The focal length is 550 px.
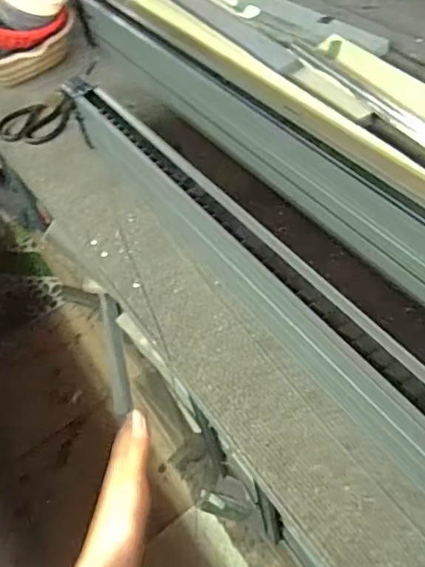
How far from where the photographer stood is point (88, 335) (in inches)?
80.48

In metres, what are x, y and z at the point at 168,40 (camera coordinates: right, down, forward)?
(-0.065, -0.358, 0.785)

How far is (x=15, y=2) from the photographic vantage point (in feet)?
2.834

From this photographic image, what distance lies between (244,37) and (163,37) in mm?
140

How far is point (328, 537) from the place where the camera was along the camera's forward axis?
0.441 metres

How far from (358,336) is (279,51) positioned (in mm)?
540

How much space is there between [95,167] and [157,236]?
17.4 cm

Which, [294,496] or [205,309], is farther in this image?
[205,309]

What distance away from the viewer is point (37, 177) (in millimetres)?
772

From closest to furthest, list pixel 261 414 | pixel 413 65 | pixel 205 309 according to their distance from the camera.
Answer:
pixel 261 414, pixel 205 309, pixel 413 65

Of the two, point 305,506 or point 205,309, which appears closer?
point 305,506

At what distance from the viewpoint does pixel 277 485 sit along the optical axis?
469 millimetres

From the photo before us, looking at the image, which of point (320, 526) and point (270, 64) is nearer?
point (320, 526)

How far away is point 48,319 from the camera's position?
211.1 cm

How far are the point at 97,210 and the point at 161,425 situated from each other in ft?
3.513

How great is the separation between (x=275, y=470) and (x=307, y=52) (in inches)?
23.53

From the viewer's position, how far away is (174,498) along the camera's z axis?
156.4 centimetres

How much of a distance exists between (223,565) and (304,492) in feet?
3.793

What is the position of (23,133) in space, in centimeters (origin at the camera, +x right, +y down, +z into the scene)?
(-29.7, -23.5, 84.5)

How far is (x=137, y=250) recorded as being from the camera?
0.655m

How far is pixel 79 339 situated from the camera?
2038 mm

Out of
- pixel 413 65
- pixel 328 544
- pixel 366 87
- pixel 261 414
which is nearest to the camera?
pixel 328 544

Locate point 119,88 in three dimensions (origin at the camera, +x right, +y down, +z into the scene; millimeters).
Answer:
(-152, -318, 874)
